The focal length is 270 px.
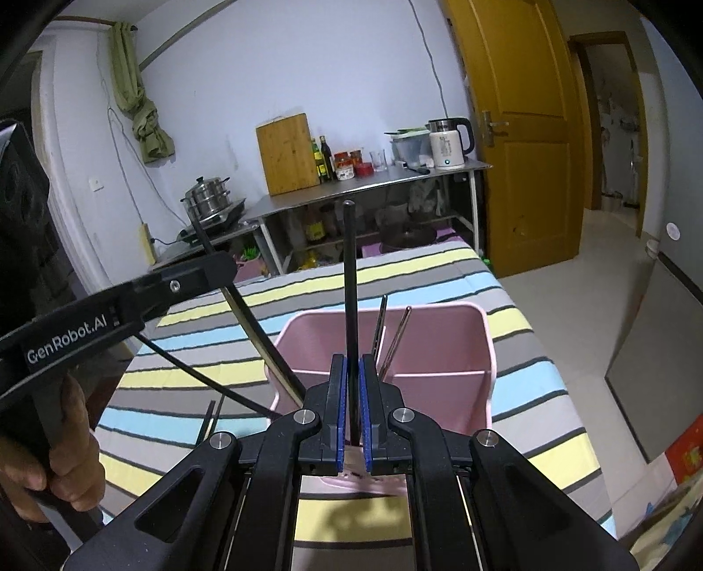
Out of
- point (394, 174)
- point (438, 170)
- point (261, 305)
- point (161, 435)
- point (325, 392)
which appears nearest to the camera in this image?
point (325, 392)

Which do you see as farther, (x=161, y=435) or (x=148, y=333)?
(x=148, y=333)

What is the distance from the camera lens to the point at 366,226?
153.6cm

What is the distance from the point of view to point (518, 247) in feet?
4.51

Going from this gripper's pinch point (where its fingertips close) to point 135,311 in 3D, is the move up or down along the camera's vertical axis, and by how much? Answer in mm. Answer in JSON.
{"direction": "up", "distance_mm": 31}

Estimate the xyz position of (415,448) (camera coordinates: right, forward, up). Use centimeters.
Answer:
(1.9, 6.6, -4.4)

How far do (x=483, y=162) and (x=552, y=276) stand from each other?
0.88 metres

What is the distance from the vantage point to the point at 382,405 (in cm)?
8.5

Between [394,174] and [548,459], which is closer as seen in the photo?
[548,459]

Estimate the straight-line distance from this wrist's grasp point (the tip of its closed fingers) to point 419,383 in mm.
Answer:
59

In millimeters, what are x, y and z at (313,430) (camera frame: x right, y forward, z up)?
(-11, 73, -41)

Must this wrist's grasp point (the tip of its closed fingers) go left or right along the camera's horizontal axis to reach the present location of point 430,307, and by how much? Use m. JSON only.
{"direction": "right", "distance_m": 0.057}

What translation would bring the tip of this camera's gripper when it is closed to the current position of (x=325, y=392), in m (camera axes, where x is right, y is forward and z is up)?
(-0.010, -0.036, 0.000)

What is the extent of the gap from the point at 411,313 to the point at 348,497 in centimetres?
18.0

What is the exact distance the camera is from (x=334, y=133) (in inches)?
52.99

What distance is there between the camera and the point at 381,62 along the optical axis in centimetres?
110.8

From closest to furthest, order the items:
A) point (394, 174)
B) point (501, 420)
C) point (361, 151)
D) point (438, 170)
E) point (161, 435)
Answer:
point (501, 420) < point (161, 435) < point (438, 170) < point (394, 174) < point (361, 151)

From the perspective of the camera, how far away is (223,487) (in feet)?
0.17

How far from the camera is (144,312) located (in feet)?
0.25

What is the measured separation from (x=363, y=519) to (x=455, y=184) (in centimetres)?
160.1

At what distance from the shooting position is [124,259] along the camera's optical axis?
1030mm

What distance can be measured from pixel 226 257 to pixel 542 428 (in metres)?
0.30

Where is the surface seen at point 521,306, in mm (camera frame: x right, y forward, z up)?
(937, 1256, -70)

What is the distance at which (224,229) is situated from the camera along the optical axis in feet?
3.94

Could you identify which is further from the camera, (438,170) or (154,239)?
(154,239)

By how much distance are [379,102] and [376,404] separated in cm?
162.9

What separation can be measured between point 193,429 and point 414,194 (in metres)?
1.43
